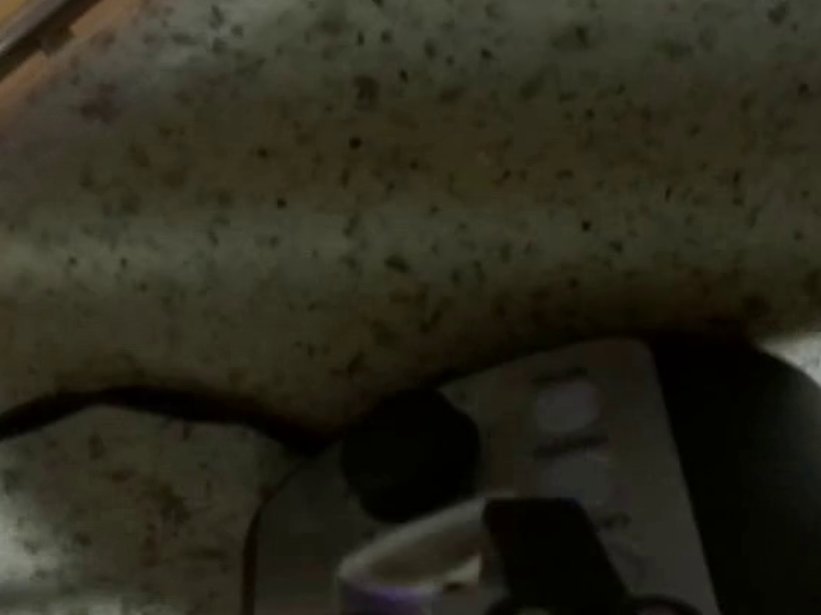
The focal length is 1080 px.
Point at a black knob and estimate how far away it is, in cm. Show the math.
Pixel: (412, 454)
Opposite edges: (346, 482), (476, 425)
Apparent size = √((476 − 346)² + (482 − 425)²) = 142 px
Physical size ≈ 2.9 cm
Depth = focal length × physical size / apparent size = 1080 × 2.9 / 142 = 22.1 cm
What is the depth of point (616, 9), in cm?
20.2
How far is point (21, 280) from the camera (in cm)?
24.3
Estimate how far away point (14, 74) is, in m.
0.300
